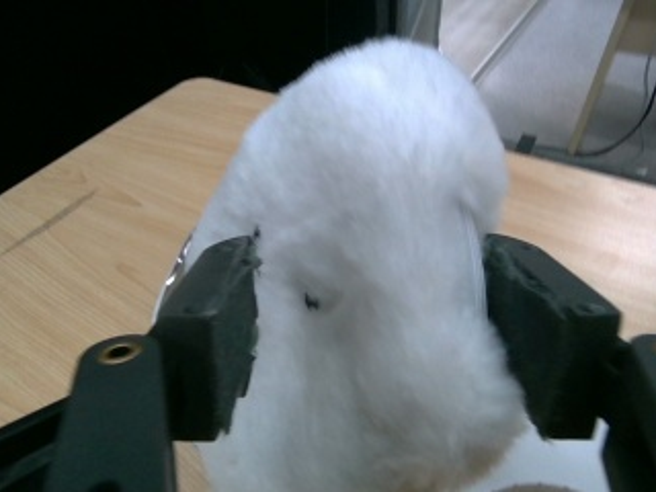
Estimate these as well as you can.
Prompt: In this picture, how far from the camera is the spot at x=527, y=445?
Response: 197 mm from the camera.

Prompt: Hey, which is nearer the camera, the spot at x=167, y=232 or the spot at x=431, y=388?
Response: The spot at x=431, y=388 is closer to the camera.

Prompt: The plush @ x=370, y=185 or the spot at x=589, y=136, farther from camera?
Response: The spot at x=589, y=136, by depth.

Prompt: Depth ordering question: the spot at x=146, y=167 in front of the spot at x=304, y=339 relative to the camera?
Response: No

